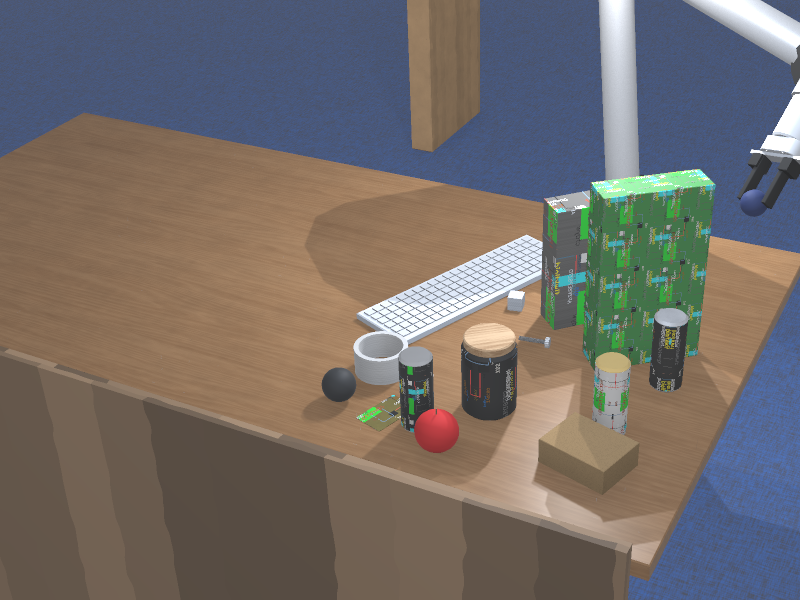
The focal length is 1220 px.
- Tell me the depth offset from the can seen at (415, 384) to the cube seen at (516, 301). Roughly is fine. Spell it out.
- One foot.
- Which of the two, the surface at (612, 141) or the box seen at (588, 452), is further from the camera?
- The surface at (612, 141).
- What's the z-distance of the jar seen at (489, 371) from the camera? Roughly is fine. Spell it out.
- Six feet.
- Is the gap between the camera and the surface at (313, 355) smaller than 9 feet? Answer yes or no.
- Yes.
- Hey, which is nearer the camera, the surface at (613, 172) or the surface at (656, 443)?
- The surface at (656, 443).
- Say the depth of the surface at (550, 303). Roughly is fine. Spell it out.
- Seven feet.
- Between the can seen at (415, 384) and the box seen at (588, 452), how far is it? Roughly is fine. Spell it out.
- One foot.
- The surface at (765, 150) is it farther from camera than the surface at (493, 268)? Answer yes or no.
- No.
